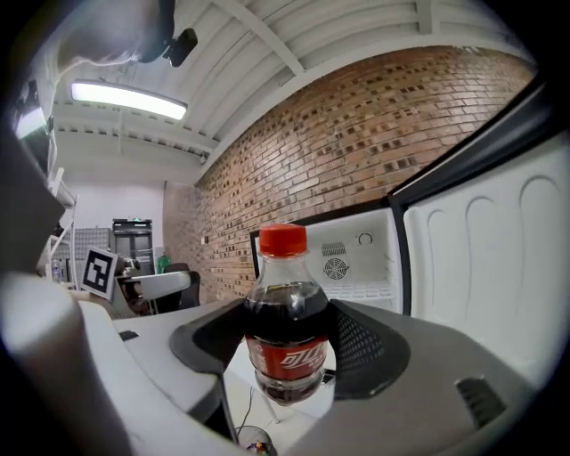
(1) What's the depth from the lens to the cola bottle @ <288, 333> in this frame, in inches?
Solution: 3.0 in
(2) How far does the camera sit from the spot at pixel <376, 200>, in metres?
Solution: 0.245 m
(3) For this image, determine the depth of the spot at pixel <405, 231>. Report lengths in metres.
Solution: 0.164 m
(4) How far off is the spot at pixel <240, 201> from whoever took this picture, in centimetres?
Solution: 126.0 cm
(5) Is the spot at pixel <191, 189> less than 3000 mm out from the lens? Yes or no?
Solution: yes
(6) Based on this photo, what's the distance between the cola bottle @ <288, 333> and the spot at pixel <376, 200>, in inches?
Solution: 11.1 in
